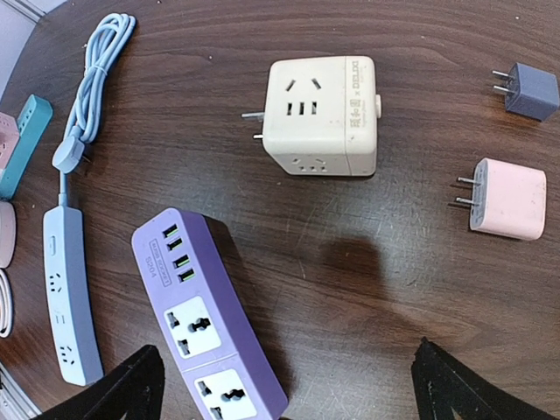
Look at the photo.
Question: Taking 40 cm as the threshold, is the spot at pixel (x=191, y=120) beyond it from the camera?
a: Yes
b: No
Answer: b

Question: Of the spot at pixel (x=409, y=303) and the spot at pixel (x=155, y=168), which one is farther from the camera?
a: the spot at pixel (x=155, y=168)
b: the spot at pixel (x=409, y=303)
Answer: a

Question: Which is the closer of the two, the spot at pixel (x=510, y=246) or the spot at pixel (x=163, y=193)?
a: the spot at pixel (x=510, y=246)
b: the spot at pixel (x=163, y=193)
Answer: a

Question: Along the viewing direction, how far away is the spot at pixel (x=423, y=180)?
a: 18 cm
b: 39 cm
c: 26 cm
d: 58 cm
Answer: a

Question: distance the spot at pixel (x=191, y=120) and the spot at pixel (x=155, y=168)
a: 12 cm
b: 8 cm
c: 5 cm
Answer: c

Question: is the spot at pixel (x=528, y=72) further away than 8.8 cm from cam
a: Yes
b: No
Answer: a

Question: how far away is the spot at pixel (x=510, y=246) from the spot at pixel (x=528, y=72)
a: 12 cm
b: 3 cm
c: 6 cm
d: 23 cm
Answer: a

